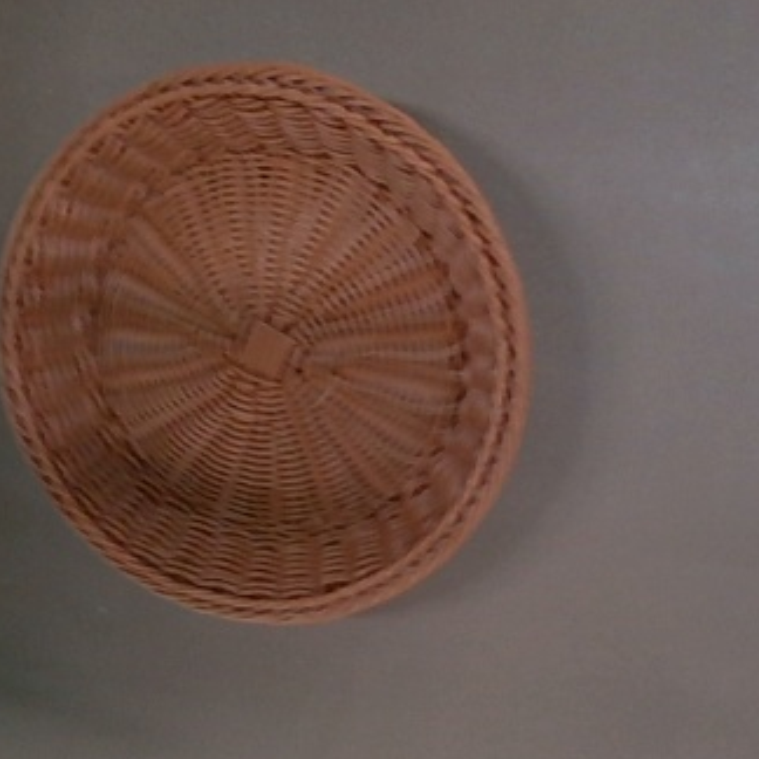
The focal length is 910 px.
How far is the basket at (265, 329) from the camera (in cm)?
47.7
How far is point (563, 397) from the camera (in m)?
0.51
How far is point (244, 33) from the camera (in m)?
0.49
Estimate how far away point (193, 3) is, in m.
0.49
